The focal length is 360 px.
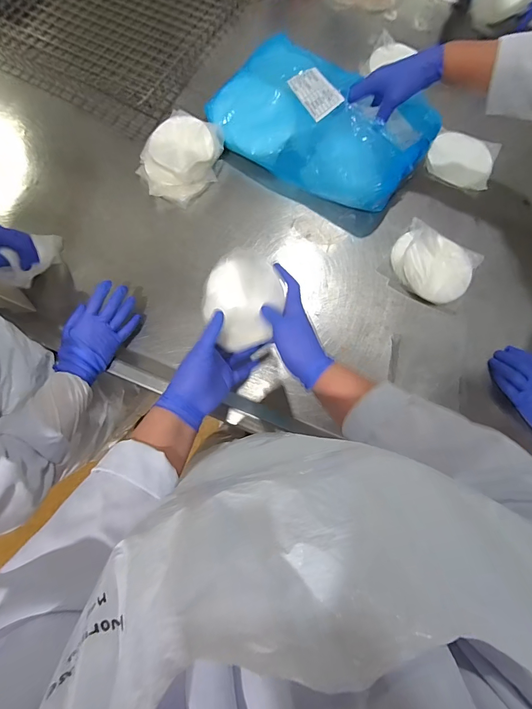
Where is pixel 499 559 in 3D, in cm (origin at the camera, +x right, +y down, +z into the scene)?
(11.3, 9.9, 17.6)

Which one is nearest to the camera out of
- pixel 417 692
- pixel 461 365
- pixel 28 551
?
pixel 417 692

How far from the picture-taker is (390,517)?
0.629ft

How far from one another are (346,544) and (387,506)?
4.1 cm

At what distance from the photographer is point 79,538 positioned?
326 millimetres

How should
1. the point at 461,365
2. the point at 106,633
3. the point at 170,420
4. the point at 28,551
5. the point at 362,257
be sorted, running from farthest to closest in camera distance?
the point at 362,257, the point at 461,365, the point at 170,420, the point at 28,551, the point at 106,633

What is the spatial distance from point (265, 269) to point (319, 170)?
29.0cm

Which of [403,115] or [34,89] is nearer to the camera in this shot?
[403,115]

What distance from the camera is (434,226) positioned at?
2.323 feet

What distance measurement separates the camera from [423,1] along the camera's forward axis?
81.9 centimetres

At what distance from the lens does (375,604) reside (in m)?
0.15

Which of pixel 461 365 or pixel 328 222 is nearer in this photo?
pixel 461 365

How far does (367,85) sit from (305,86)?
113mm

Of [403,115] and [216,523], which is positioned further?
[403,115]

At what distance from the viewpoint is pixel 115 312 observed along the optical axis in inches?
23.51

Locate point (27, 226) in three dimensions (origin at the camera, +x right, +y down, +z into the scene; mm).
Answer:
(-450, -241, 688)

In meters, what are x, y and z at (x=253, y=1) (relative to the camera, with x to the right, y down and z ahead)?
(-0.030, -0.811, 0.836)

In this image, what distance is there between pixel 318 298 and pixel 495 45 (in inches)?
17.51

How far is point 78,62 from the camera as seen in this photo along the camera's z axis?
2.538 ft

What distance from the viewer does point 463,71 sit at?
0.57m

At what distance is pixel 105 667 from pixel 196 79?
0.96 meters

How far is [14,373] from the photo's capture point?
1.742 feet

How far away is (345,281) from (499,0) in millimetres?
659
